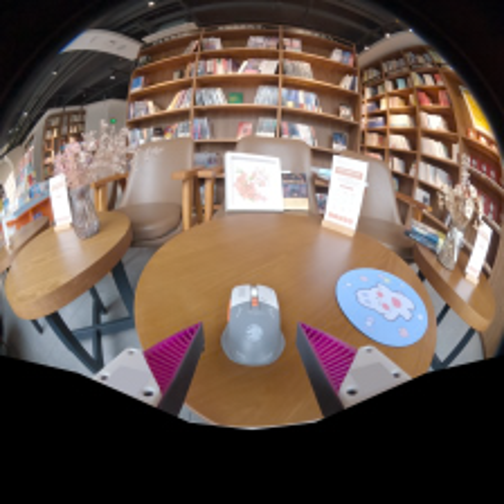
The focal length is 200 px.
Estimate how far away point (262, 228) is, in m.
0.520
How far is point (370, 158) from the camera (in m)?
1.030
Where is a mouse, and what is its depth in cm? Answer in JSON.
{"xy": [253, 334], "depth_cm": 18.5}
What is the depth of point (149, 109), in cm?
146.1
